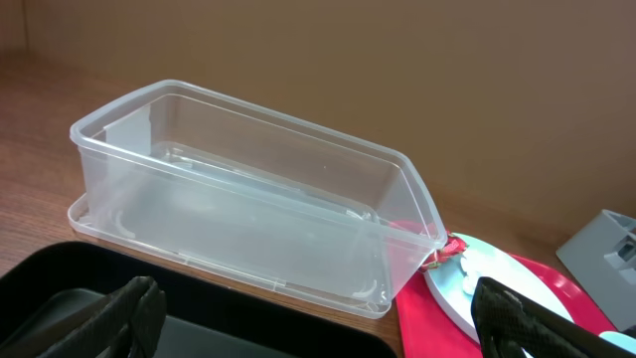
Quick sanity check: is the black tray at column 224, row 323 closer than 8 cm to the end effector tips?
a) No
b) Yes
a
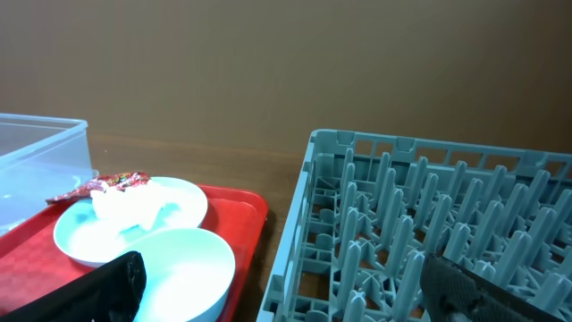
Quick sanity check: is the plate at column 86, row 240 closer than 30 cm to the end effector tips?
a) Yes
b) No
b
